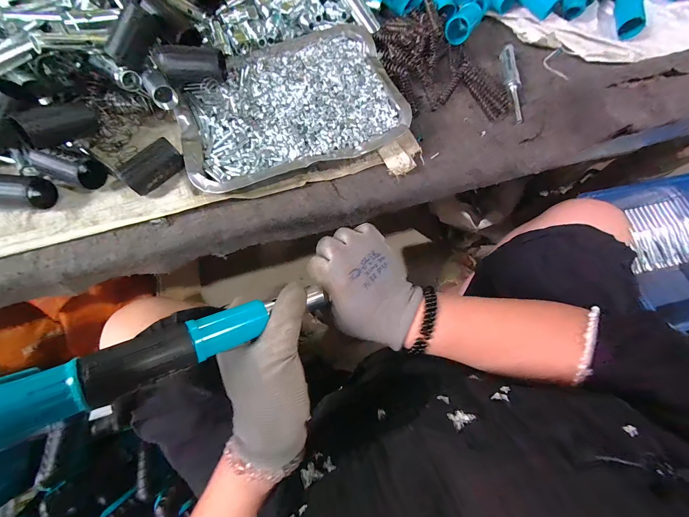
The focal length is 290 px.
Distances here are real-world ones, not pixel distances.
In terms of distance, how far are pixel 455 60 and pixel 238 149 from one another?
313mm

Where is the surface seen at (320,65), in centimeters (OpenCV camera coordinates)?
(-2.9, -22.7, 34.3)

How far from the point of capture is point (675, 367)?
0.735 ft

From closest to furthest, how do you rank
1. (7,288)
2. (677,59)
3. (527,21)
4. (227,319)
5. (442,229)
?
(227,319) → (7,288) → (677,59) → (527,21) → (442,229)

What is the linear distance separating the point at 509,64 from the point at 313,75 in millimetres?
267

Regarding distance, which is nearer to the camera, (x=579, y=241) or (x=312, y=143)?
(x=312, y=143)

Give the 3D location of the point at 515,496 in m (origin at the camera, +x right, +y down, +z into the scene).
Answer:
(0.097, 0.134, 0.166)

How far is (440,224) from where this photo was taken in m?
0.93

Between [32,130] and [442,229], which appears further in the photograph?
[442,229]

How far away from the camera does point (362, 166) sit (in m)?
0.34

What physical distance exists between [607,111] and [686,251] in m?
0.56

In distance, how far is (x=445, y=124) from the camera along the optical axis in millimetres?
368

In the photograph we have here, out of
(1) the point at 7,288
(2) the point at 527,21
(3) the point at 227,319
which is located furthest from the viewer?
(2) the point at 527,21

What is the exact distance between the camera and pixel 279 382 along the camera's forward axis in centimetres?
22.9

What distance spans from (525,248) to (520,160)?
15.9cm

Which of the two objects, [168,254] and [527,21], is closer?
[168,254]

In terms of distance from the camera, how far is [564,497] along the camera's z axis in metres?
0.16

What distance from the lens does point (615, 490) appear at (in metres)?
0.15

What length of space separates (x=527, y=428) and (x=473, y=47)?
49.8 cm

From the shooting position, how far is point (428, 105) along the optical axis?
0.37 m

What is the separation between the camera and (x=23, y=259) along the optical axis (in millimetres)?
298

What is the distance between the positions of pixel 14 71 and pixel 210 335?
37.2cm

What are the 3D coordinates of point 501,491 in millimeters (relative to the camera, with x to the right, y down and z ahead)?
(90, 134, 169)
